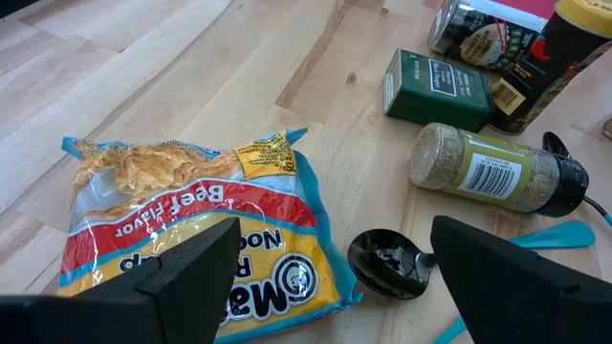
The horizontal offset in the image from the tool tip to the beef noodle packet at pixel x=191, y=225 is 62 mm to the left.
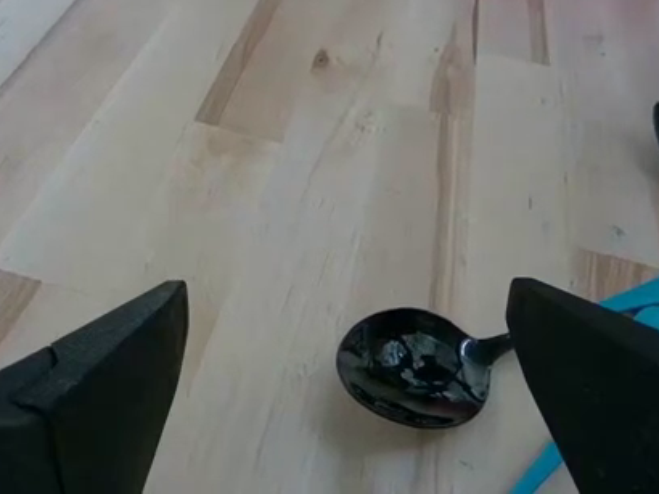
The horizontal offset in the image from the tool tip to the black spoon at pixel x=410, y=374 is 22 mm to the right.
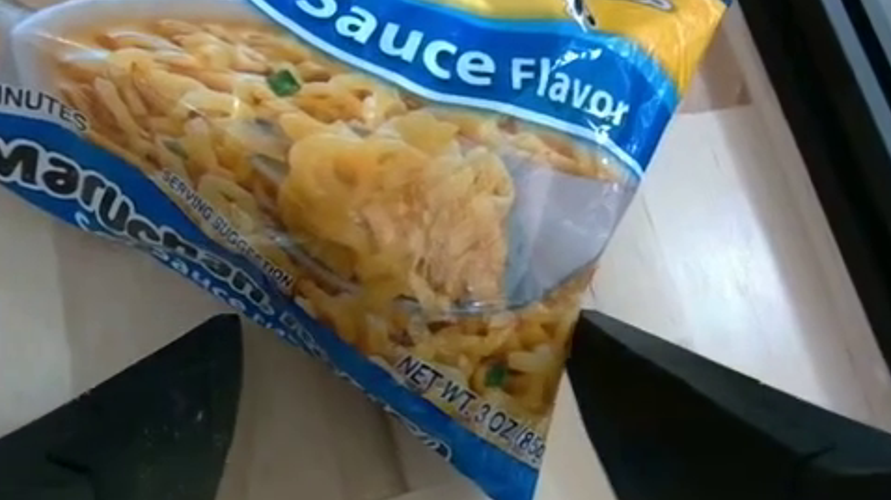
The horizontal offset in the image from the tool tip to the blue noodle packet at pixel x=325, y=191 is 15 mm to the left.
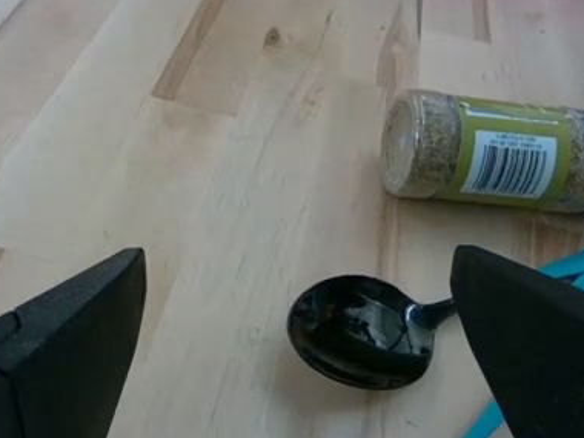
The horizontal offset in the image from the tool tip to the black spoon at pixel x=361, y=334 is 23 mm to the right.
